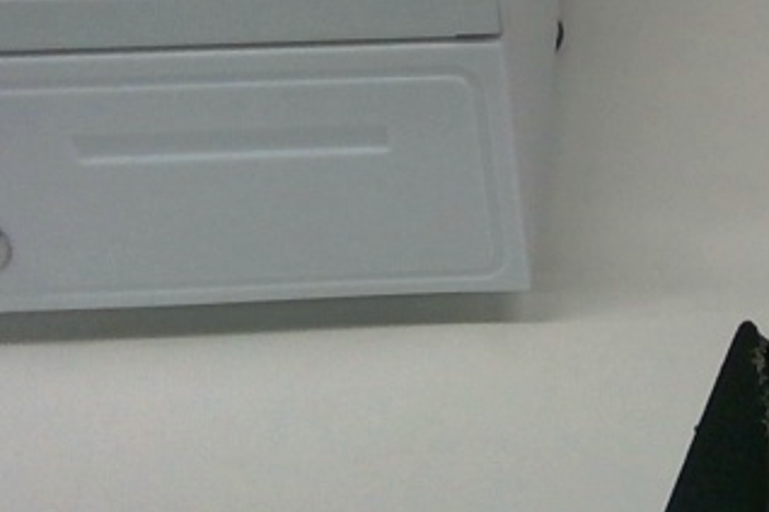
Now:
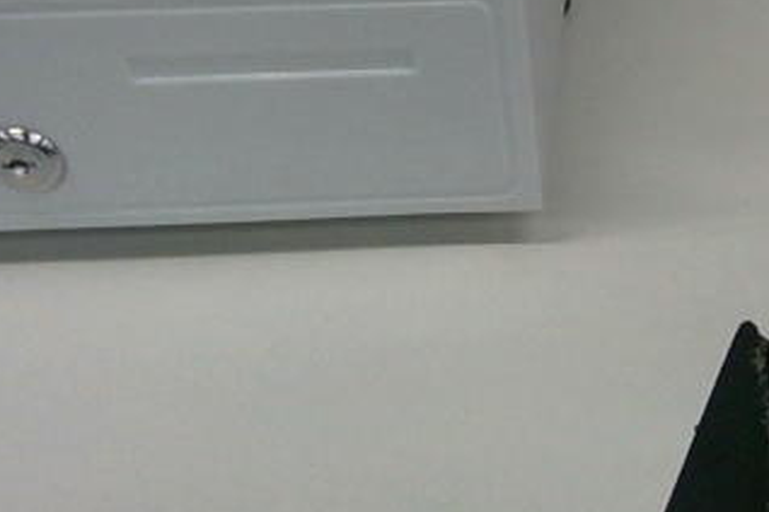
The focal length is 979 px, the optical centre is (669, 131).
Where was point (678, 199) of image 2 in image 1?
[676, 268]
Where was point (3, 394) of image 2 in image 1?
out of view
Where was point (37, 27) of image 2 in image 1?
out of view
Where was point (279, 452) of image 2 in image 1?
out of view
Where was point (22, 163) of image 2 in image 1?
out of view
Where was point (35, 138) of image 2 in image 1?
out of view
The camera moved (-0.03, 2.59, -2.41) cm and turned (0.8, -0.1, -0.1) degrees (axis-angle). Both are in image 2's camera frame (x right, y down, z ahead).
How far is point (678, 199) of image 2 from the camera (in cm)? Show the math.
Same point in image 1: (676, 268)
Lens distortion: small
With the camera's turn undone = (676, 268) rotated by (-0.8, 0.1, 0.1) degrees = (677, 282)
Disparity in y = 282 - 199 = 83 px
Pixels from centre = 282 - 131 = 151 px
Depth = (focal length · move down - pixels from centre · move ahead) / disparity = (979 · 2.59 - 151 · (-2.41)) / 83 = (2535.61 - (-363.91)) / 83 = 2899.52 / 83 = 34.9 cm
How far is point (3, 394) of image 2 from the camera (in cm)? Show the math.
Same point in image 1: out of view, so can't triangulate
Depth ≈ 26.3 cm
